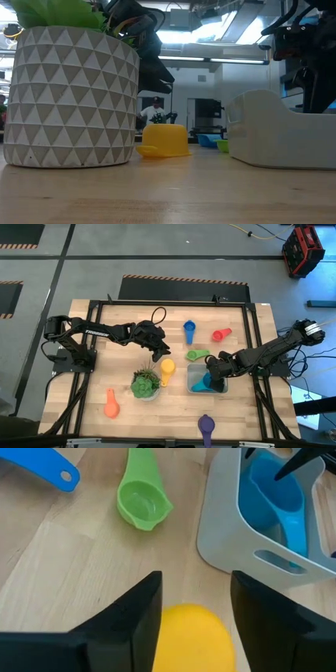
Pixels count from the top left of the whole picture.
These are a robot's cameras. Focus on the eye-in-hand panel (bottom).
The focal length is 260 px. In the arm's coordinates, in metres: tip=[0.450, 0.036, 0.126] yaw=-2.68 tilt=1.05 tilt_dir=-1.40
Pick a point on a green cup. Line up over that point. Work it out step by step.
Green cup: pixel (142, 502)
Spot straight below the gripper: (115, 644)
Error right in the image ≈ 0.005 m
Error up in the image ≈ 0.140 m
Image right, in the arm's axes = (cos(yaw), sin(yaw)) = (cos(-2.68), sin(-2.68)) = (-0.895, -0.445)
Image up, in the arm's axes = (-sin(yaw), cos(yaw)) = (0.445, -0.895)
Move = error right × image right + error up × image up = 0.005 × (-0.895, -0.445) + 0.140 × (0.445, -0.895) = (0.058, -0.128) m
New position = tip + move = (0.450, 0.036) + (0.058, -0.128) = (0.508, -0.092) m
Length of the move = √(0.058² + (-0.128)²) = 0.141 m
Lined up before the move (within 0.02 m)? 0.141 ≥ 0.02, so no
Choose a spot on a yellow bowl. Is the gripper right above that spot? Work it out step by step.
Yellow bowl: pixel (192, 639)
Spot straight below the gripper: (115, 644)
Error right in the image ≈ 0.044 m
Error up in the image ≈ -0.002 m
Image right, in the arm's axes = (cos(yaw), sin(yaw)) = (cos(-2.68), sin(-2.68)) = (-0.895, -0.445)
Image up, in the arm's axes = (-sin(yaw), cos(yaw)) = (0.445, -0.895)
Move = error right × image right + error up × image up = 0.044 × (-0.895, -0.445) + (-0.002) × (0.445, -0.895) = (-0.040, -0.018) m
New position = tip + move = (0.450, 0.036) + (-0.040, -0.018) = (0.410, 0.018) m
Length of the move = √((-0.040)² + (-0.018)²) = 0.044 m
Lined up (within 0.02 m)? 0.044 ≥ 0.02, so no
